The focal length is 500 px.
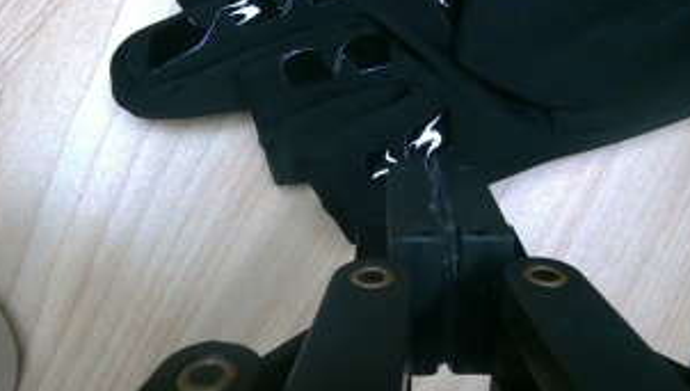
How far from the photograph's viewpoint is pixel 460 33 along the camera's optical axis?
0.485ft

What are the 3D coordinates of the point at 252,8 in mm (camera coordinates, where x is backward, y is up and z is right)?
(-151, 55, -27)

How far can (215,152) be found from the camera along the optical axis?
0.160m

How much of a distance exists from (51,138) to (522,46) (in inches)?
5.73

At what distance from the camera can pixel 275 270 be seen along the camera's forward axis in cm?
15.6

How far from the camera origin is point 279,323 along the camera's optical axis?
0.154 meters

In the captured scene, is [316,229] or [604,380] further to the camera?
[316,229]

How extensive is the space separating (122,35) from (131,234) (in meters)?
0.062

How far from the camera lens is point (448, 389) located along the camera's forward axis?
0.152 m

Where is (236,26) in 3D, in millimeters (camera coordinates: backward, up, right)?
(-151, 50, -31)

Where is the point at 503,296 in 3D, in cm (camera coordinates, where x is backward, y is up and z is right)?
(-7.4, -1.6, 2.5)

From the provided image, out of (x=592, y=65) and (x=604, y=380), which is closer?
(x=604, y=380)

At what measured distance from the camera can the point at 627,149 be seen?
0.522ft

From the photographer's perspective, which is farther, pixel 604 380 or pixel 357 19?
pixel 357 19

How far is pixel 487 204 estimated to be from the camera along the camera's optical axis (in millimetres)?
93

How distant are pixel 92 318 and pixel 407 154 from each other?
10.6 centimetres

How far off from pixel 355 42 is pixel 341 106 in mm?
20

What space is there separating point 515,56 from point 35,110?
14.7 centimetres

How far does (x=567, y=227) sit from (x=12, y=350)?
170 millimetres

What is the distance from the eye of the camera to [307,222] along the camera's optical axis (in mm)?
157

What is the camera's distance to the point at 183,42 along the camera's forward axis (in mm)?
151
